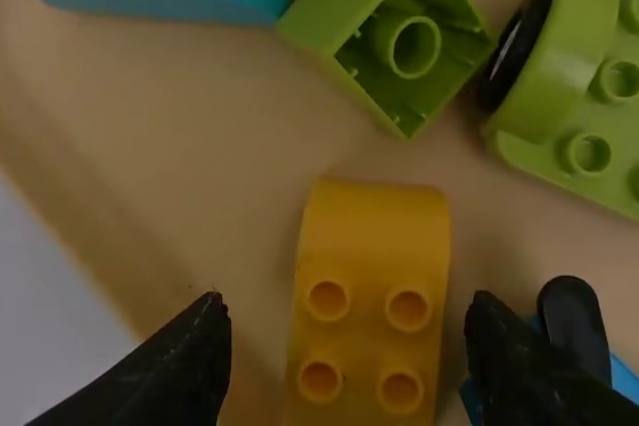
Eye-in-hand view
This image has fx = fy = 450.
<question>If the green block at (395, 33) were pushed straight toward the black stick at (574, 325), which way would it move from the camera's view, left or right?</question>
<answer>Right</answer>
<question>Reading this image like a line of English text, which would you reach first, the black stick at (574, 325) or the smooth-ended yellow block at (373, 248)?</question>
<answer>The smooth-ended yellow block</answer>
